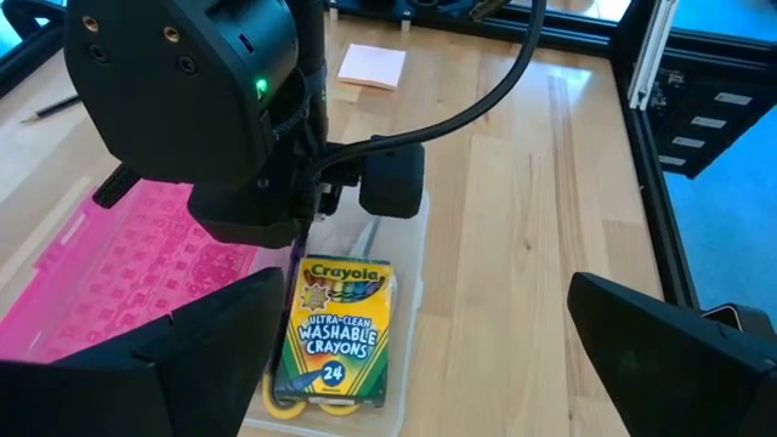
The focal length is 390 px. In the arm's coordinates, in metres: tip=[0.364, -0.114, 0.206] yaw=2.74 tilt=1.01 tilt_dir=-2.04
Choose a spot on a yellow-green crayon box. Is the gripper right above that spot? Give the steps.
Yellow-green crayon box: pixel (333, 365)
Spot straight below the gripper: (376, 432)
Gap right in the picture ≈ -0.032 m
Gap up in the picture ≈ 0.033 m
Picture right, in the arm's axes = (cos(yaw), sin(yaw)) = (cos(2.74), sin(2.74)) = (-0.920, 0.391)
Picture up, in the arm's axes = (-sin(yaw), cos(yaw)) = (-0.391, -0.920)
Move = gap right × picture right + gap up × picture up = -0.032 × (-0.920, 0.391) + 0.033 × (-0.391, -0.920) = (0.017, -0.043) m
Target = tip + move = (0.364, -0.114) + (0.017, -0.043) = (0.381, -0.157) m
Distance to move = √(0.017² + (-0.043)²) = 0.046 m
Lined up (within 0.02 m)? 0.046 ≥ 0.02, so no
